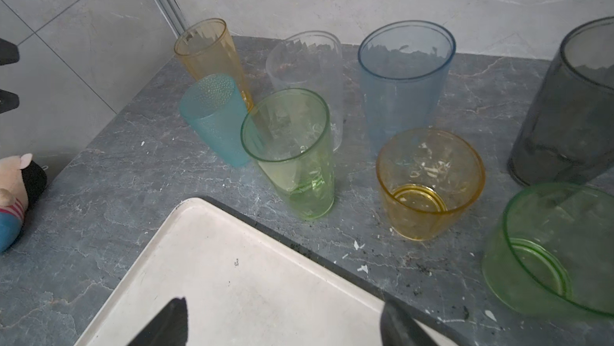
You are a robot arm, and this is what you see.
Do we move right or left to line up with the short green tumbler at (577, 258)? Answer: Right
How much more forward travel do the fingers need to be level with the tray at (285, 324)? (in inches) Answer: 4.3 in
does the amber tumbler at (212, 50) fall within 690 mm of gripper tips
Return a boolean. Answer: True
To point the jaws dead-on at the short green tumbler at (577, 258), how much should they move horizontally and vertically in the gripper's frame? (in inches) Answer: Right by 9.9 in; down by 3.3 in
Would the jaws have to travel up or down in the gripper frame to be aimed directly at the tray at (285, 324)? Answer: Down
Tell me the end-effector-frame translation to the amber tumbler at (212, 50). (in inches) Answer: Left by 4.1 in; up by 2.1 in; forward by 12.6 in
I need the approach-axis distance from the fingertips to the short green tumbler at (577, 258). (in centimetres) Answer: 10.6 cm
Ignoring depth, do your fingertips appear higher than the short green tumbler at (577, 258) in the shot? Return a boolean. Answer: False
